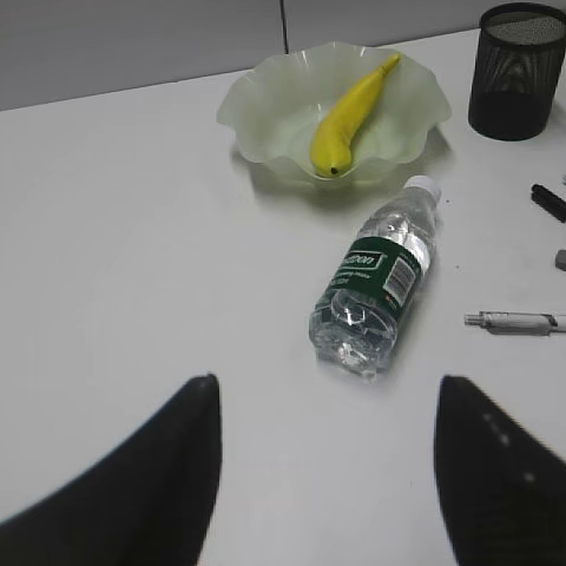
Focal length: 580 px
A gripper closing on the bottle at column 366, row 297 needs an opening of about 5 centimeters.
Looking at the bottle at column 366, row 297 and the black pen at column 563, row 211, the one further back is the black pen.
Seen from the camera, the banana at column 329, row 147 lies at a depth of 49 centimeters.
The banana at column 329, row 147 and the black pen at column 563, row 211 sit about 20 centimeters from each other.
